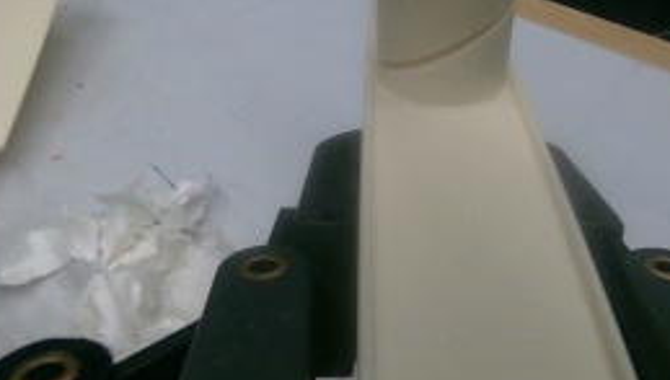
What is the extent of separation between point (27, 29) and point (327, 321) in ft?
1.00

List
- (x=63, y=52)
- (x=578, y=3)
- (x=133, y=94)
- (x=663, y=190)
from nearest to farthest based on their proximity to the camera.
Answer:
(x=663, y=190), (x=133, y=94), (x=63, y=52), (x=578, y=3)

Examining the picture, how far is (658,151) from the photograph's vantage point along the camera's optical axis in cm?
29.0

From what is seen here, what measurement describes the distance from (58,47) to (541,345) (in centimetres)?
35.5

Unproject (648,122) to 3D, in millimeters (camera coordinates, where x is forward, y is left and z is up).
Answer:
(310, -183, 39)

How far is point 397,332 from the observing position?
69 mm

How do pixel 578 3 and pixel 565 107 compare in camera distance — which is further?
pixel 578 3

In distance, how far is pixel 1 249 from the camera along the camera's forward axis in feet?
0.75

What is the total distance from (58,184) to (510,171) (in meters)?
0.23

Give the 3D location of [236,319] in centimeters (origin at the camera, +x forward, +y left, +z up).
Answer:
(6.5, 1.1, -1.4)

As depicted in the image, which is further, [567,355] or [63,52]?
[63,52]

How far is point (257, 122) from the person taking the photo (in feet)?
0.98

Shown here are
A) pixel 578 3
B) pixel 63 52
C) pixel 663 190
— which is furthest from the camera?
pixel 578 3

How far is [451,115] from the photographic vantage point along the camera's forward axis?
0.10 meters

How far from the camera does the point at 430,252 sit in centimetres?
7.7

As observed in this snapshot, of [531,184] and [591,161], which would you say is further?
[591,161]

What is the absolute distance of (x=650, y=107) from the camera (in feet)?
1.06

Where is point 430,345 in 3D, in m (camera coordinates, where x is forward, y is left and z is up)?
(0.068, -0.012, -0.019)

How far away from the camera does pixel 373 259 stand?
77mm

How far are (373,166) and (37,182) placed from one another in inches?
8.56

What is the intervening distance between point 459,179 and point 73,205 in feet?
0.69

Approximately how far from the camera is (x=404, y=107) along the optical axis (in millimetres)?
97

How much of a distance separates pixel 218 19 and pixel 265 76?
0.08 meters
